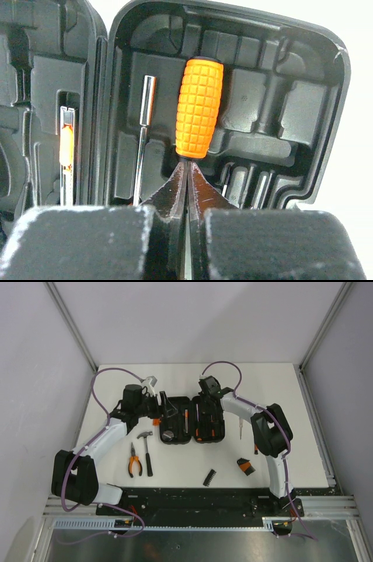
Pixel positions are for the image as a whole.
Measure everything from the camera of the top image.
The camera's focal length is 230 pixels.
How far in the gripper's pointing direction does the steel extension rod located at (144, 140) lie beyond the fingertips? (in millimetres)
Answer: 29 millimetres
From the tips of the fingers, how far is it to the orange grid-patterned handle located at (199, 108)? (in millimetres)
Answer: 37 millimetres
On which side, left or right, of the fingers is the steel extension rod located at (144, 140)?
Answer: Left
